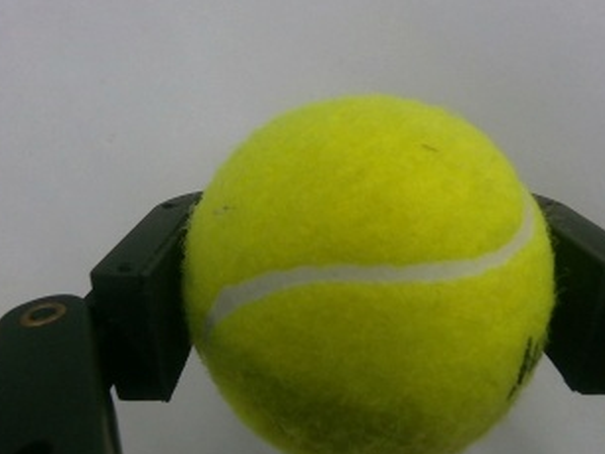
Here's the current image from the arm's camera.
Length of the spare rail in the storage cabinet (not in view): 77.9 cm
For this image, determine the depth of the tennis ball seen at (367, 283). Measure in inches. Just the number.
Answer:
2.3
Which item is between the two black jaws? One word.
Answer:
Ball
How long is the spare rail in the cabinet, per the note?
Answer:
The spare rail is 77.9 cm long.
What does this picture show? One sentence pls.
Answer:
A black gripper has its fingers on either side of a yellow tennis ball against a plain grey background.
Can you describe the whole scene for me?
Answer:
A fuzzy yellow-green tennis ball with a pale curved seam sits between two black gripper fingers. The ball has a few dark marks on it, including some black print near its lower right edge. The background is a plain light grey surface.
